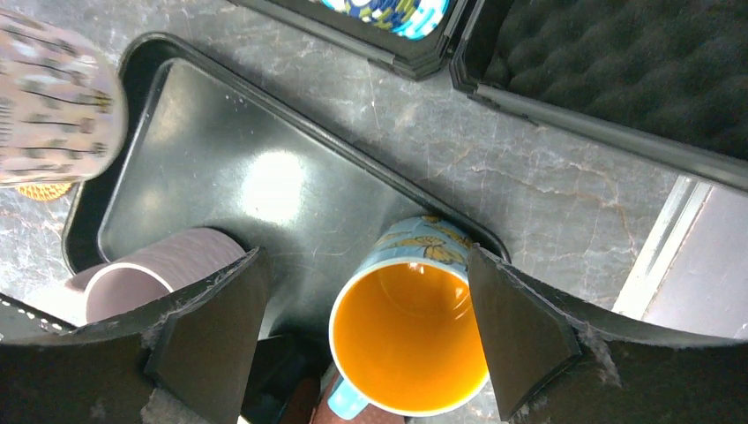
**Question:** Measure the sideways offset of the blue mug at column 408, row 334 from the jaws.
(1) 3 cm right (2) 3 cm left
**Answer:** (1) 3 cm right

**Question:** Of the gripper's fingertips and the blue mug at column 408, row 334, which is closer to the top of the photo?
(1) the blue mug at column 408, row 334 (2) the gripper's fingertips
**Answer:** (2) the gripper's fingertips

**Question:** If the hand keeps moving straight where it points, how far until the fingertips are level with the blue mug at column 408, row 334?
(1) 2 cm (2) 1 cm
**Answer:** (1) 2 cm

